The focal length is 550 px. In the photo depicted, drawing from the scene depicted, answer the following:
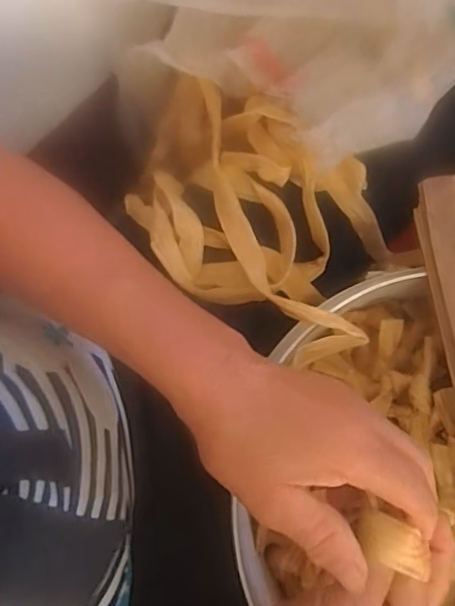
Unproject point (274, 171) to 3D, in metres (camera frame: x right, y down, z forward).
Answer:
(0.040, -0.108, 0.430)

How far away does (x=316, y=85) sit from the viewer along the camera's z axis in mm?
407

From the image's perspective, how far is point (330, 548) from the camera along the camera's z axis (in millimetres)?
260

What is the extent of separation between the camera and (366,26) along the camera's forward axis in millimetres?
397

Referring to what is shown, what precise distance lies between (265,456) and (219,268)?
194mm

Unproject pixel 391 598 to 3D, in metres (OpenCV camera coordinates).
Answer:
(0.086, 0.146, 0.288)

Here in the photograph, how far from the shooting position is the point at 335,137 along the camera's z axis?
1.216 ft

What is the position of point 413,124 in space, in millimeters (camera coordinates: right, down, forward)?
(134, -130, 364)

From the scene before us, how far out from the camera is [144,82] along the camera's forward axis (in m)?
0.531

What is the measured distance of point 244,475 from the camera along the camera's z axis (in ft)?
0.876

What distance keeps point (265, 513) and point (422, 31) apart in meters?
0.330

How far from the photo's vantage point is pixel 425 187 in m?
0.374

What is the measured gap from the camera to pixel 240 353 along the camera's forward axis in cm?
28.8

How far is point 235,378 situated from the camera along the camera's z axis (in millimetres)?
279

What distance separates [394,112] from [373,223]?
0.408 feet
